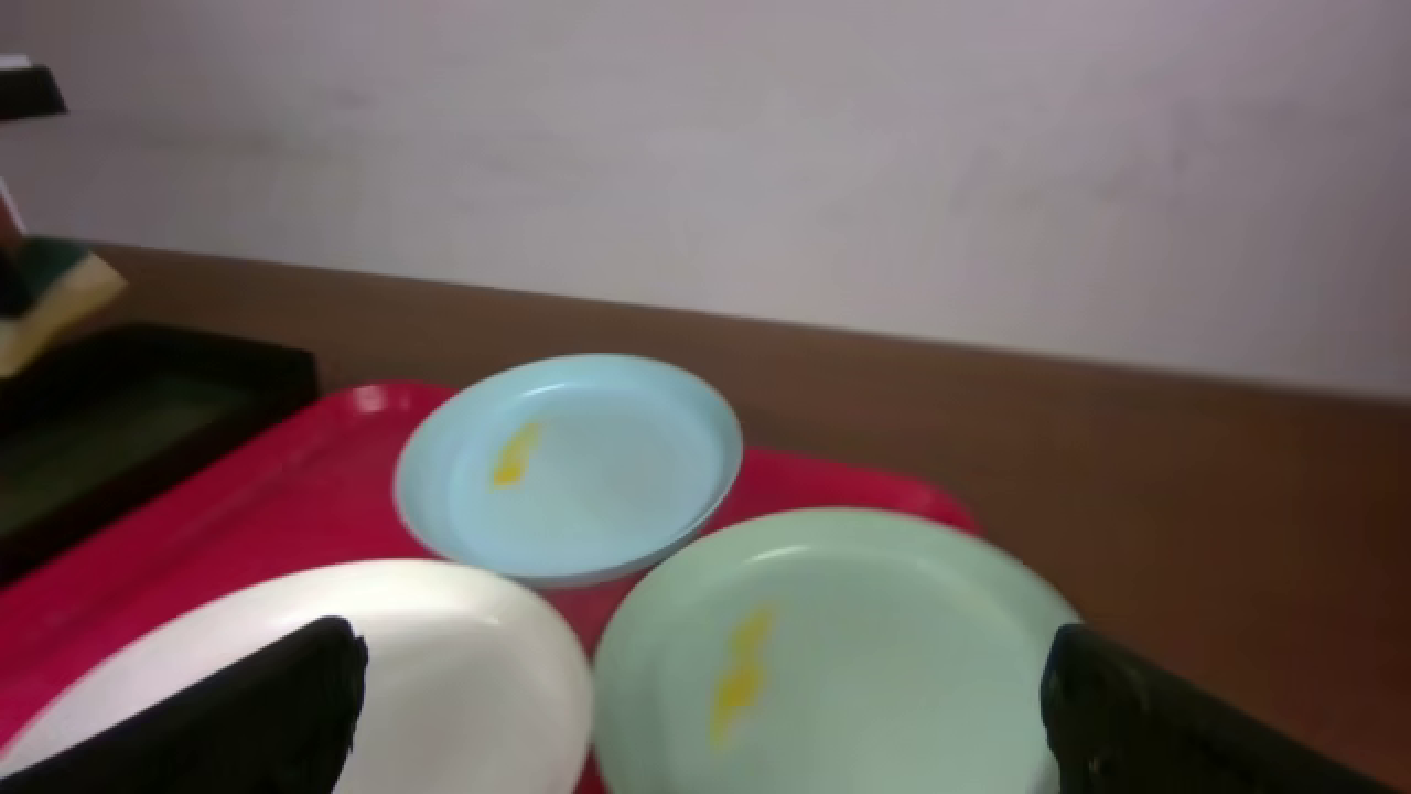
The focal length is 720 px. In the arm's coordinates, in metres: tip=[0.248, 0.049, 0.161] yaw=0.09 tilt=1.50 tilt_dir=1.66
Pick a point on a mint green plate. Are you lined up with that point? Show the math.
Mint green plate: at (865, 625)
Where the gripper would land, going straight down: below the image
Error right in the image: about 0.069 m
Error up in the image: about 0.156 m
Image right, in the arm's axes = (cos(yaw), sin(yaw)) = (cos(0.09), sin(0.09)) = (0.996, 0.090)
Image up, in the arm's axes = (-sin(yaw), cos(yaw)) = (-0.090, 0.996)
Move = error right * image right + error up * image up = 0.069 * (0.996, 0.090) + 0.156 * (-0.090, 0.996) = (0.055, 0.162) m
New position = tip + move = (0.248, 0.049) + (0.055, 0.162) = (0.303, 0.211) m
Distance to move = sqrt(0.055^2 + 0.162^2) = 0.171 m
Lined up (within 0.02 m)? 0.171 >= 0.02, so no
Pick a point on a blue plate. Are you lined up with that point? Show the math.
Blue plate: at (565, 470)
Where the gripper would land, going straight down: below the image
Error right in the image: about -0.080 m
Error up in the image: about 0.272 m
Image right, in the arm's axes = (cos(yaw), sin(yaw)) = (cos(0.09), sin(0.09)) = (0.996, 0.090)
Image up, in the arm's axes = (-sin(yaw), cos(yaw)) = (-0.090, 0.996)
Move = error right * image right + error up * image up = -0.080 * (0.996, 0.090) + 0.272 * (-0.090, 0.996) = (-0.104, 0.264) m
New position = tip + move = (0.248, 0.049) + (-0.104, 0.264) = (0.144, 0.313) m
Distance to move = sqrt((-0.104)^2 + 0.264^2) = 0.284 m
Lined up (within 0.02 m)? 0.284 >= 0.02, so no
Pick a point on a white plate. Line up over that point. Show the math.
White plate: at (477, 706)
Where the gripper would land, going straight down: below the image
Error right in the image: about -0.090 m
Error up in the image: about 0.120 m
Image right, in the arm's axes = (cos(yaw), sin(yaw)) = (cos(0.09), sin(0.09)) = (0.996, 0.090)
Image up, in the arm's axes = (-sin(yaw), cos(yaw)) = (-0.090, 0.996)
Move = error right * image right + error up * image up = -0.090 * (0.996, 0.090) + 0.120 * (-0.090, 0.996) = (-0.100, 0.111) m
New position = tip + move = (0.248, 0.049) + (-0.100, 0.111) = (0.148, 0.160) m
Distance to move = sqrt((-0.100)^2 + 0.111^2) = 0.149 m
Already lined up (within 0.02 m)? 0.149 >= 0.02, so no
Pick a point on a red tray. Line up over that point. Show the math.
Red tray: at (281, 510)
Where the gripper would land, going straight down: below the image
Error right in the image: about -0.237 m
Error up in the image: about 0.248 m
Image right, in the arm's axes = (cos(yaw), sin(yaw)) = (cos(0.09), sin(0.09)) = (0.996, 0.090)
Image up, in the arm's axes = (-sin(yaw), cos(yaw)) = (-0.090, 0.996)
Move = error right * image right + error up * image up = -0.237 * (0.996, 0.090) + 0.248 * (-0.090, 0.996) = (-0.258, 0.226) m
New position = tip + move = (0.248, 0.049) + (-0.258, 0.226) = (-0.010, 0.275) m
Distance to move = sqrt((-0.258)^2 + 0.226^2) = 0.343 m
Already lined up (within 0.02 m)? 0.343 >= 0.02, so no
